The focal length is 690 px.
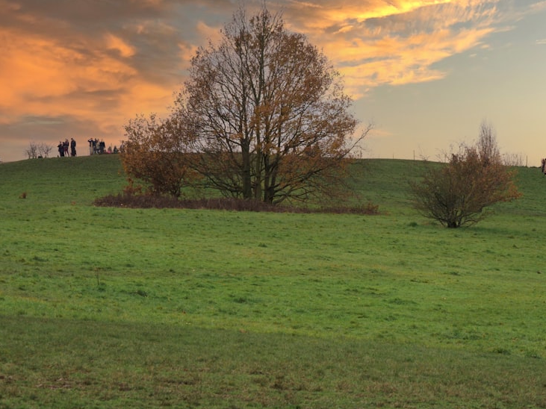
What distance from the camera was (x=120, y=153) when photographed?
191 feet

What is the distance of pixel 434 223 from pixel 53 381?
41021 millimetres

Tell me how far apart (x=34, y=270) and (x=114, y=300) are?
5.65m

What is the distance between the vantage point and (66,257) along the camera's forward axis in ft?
98.0

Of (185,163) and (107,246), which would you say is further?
(185,163)

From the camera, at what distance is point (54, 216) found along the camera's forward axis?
4290 cm

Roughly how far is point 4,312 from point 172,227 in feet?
74.0

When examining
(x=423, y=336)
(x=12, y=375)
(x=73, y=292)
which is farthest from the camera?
(x=73, y=292)

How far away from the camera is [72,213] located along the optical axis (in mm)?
44411

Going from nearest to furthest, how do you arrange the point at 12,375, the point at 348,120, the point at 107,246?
the point at 12,375
the point at 107,246
the point at 348,120

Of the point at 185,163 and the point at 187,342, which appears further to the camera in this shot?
the point at 185,163

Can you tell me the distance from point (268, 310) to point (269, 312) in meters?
0.19

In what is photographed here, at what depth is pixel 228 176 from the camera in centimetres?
5698

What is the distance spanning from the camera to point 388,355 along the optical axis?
1620cm

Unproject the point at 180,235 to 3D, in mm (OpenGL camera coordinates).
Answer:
(-5201, -1742, -39177)

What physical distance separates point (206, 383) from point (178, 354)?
2.41 metres

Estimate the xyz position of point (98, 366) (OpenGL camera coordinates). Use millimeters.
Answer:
(-3354, -3120, -13427)

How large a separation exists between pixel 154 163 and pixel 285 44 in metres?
14.2

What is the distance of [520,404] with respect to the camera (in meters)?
12.2

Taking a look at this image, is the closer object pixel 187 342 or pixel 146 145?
pixel 187 342

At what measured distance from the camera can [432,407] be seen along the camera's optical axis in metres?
11.7

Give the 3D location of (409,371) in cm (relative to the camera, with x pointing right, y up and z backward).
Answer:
(288, -352, -1452)

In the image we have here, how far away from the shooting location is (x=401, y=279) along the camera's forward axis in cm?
2976
